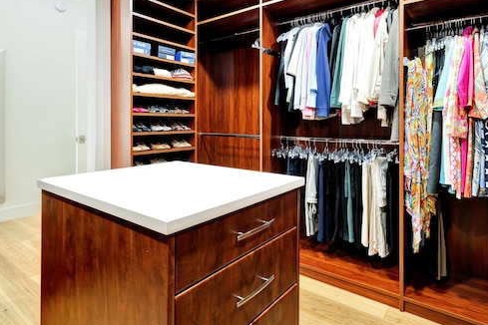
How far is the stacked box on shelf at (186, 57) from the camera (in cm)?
288.3
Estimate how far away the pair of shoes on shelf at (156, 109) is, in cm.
272.4
